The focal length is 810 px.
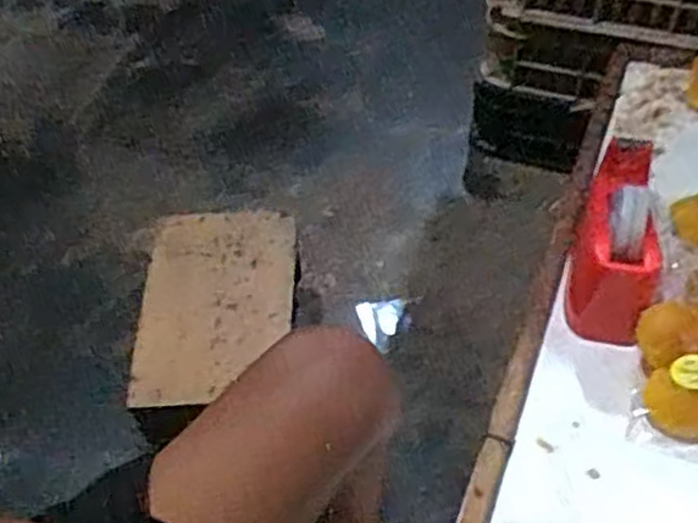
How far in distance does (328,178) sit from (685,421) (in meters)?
0.758

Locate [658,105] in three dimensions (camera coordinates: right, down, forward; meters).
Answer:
(0.377, -0.191, 1.011)

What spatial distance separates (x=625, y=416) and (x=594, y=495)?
3.16 inches

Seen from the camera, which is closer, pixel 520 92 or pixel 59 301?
pixel 59 301

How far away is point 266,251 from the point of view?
998 mm

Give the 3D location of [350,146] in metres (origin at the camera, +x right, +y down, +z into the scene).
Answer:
(0.002, -0.187, 1.332)

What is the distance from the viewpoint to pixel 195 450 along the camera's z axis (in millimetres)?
494

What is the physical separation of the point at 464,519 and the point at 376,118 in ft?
2.513

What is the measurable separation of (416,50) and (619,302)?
0.565 m

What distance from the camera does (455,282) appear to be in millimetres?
1135

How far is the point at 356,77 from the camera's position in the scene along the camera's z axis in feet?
4.125

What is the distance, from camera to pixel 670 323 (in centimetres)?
73.0

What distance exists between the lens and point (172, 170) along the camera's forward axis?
4.411ft

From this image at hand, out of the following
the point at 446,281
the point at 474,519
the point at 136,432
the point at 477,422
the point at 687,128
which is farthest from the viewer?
the point at 446,281

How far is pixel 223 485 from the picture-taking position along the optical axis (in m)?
0.505

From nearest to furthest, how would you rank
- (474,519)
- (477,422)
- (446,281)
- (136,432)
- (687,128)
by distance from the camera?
(474,519), (477,422), (136,432), (687,128), (446,281)

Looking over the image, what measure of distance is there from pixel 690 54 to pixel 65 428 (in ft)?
2.978

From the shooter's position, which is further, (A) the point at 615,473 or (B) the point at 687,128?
(B) the point at 687,128

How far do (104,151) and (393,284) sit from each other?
20.65 inches

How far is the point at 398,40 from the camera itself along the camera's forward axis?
1191mm

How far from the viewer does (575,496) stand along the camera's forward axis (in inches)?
27.22

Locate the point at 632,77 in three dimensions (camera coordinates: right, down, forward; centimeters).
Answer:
(36.6, -23.8, 106.8)
